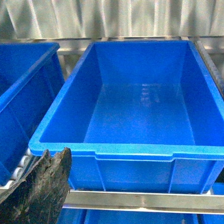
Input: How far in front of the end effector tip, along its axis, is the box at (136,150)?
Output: ~0.145 meters
